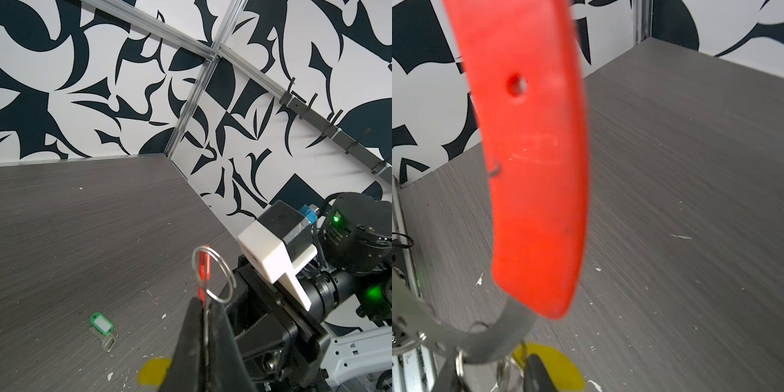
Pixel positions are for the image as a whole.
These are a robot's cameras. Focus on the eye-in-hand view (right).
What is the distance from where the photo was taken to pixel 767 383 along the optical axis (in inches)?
13.40

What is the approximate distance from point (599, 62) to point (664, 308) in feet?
2.10

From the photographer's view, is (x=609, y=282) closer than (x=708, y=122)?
Yes

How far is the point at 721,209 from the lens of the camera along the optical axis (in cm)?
46.9

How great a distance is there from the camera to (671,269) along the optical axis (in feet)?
1.37

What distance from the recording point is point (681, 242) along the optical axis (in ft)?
1.45

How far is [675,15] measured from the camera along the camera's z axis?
0.76 m

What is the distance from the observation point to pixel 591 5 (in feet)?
2.37

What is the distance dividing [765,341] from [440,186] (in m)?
0.55

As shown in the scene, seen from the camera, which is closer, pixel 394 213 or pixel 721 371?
pixel 721 371

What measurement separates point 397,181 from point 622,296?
1.815ft

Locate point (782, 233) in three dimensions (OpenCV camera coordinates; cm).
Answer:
(22.0, 4.3, 44.1)

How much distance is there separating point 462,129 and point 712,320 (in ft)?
1.98

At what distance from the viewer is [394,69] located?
505 millimetres

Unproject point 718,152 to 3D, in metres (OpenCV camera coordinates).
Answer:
(0.188, -0.062, 0.536)

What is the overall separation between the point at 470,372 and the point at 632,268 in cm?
25.0

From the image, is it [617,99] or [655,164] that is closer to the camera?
[655,164]

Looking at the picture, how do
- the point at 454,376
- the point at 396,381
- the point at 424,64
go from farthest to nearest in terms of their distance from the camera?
the point at 424,64
the point at 396,381
the point at 454,376

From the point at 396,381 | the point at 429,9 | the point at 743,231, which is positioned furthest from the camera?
the point at 429,9

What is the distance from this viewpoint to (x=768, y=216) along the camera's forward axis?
457mm

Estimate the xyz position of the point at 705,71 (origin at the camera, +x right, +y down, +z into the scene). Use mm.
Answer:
(214, -230, 678)

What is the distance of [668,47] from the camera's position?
761 mm

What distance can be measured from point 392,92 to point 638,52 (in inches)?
22.84
